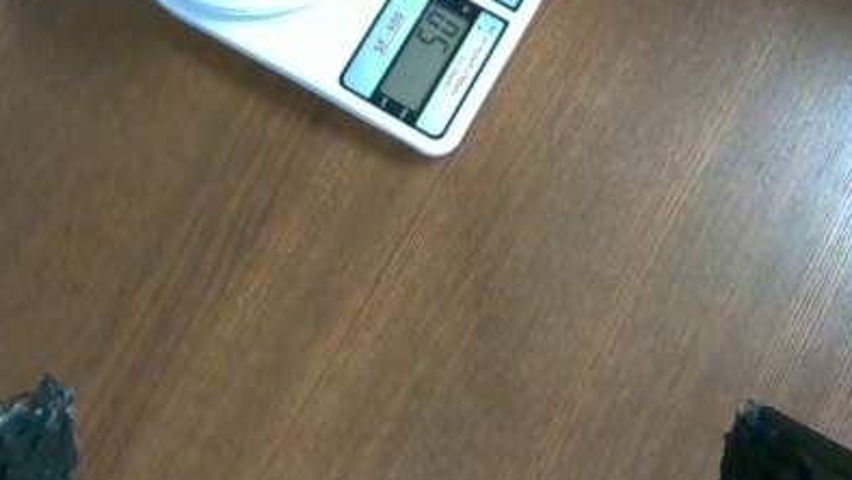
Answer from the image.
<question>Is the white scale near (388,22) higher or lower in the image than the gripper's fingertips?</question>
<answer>higher</answer>
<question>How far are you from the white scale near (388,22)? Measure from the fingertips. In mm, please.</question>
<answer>262 millimetres</answer>
